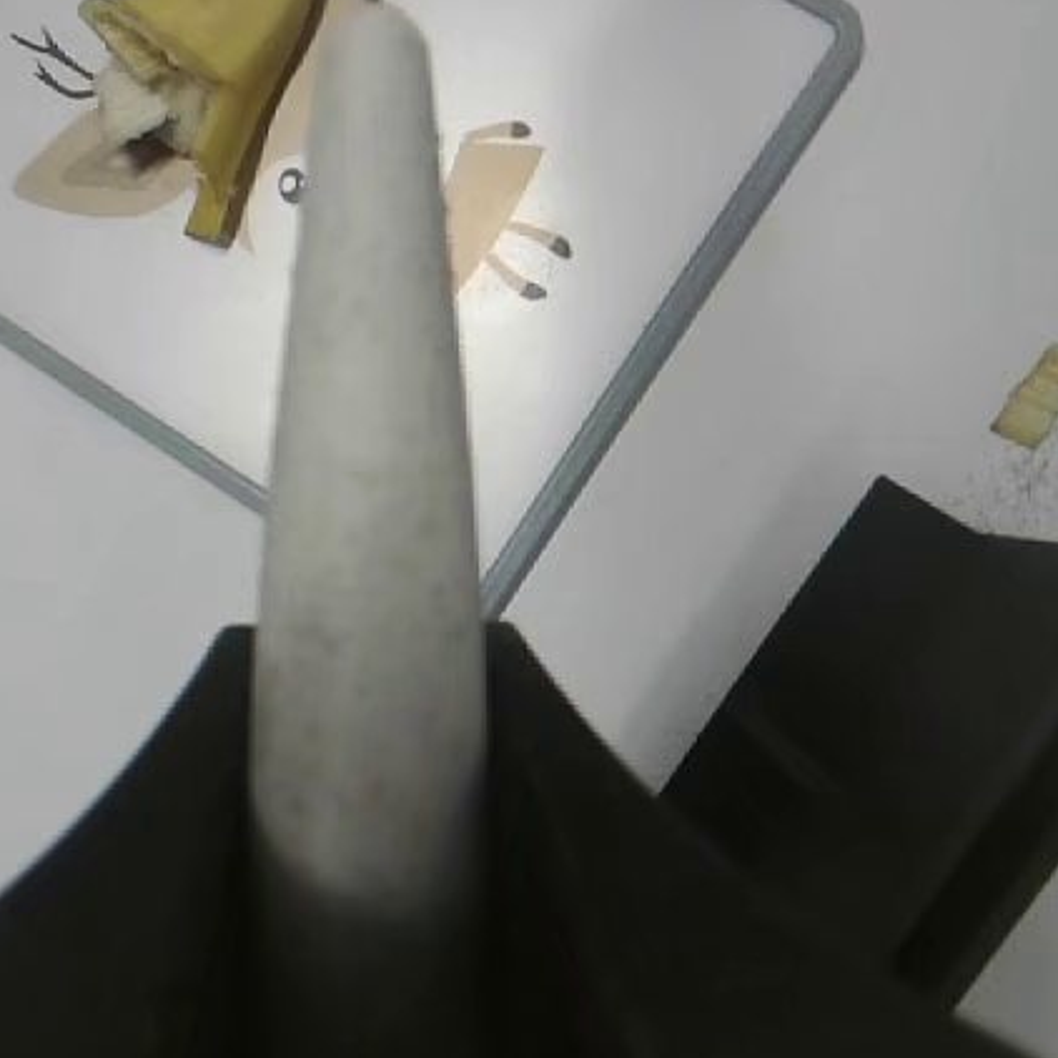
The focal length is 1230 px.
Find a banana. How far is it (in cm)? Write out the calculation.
Location: (204, 41)
Edge pixels: (82, 11), (282, 83)
Size in pixels = sqrt((282 - 82)**2 + (83 - 11)**2) = 213 px
True size ~ 6.3 cm
Distance = focal length * true size / size in pixels = 1230 * 6.3 / 213 = 36.4 cm
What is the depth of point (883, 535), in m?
0.358
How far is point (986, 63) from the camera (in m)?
0.356
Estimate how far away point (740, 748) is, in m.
0.347
